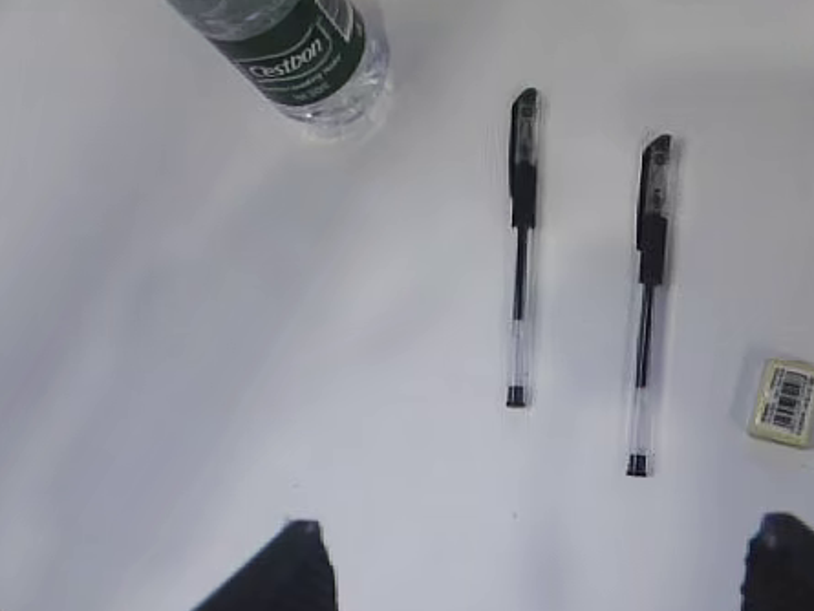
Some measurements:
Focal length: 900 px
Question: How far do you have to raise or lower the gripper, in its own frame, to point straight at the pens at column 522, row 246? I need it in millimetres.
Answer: down 49

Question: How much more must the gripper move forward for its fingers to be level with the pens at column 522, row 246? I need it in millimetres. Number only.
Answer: 288

